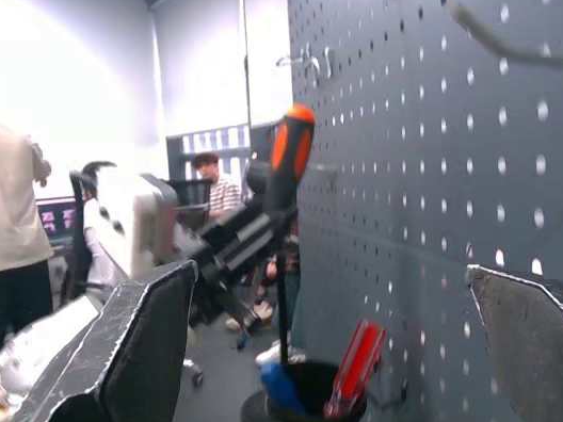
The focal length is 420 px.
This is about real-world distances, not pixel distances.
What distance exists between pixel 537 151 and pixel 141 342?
211mm

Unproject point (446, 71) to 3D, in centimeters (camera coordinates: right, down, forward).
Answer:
(10.7, -9.0, 27.1)

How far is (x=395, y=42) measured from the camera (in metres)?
0.33

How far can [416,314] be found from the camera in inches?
12.88

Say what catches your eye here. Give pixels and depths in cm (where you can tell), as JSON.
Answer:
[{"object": "black cup", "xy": [309, 404], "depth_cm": 33.2}, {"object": "person", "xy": [1, 207]}]

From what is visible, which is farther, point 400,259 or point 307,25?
point 307,25

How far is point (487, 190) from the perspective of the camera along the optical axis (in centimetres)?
24.1

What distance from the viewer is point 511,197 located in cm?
22.4

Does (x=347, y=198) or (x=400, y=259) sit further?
(x=347, y=198)

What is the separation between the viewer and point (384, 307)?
1.249ft

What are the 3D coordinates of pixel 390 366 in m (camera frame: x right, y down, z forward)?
(0.099, 0.141, 0.372)

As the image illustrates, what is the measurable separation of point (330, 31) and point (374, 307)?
0.29 metres

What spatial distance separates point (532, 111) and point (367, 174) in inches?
7.64

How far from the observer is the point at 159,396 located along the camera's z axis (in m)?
0.07

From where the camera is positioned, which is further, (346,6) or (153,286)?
(346,6)

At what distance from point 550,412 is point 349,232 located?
1.243ft

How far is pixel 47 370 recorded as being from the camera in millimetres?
64

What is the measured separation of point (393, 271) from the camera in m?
0.36
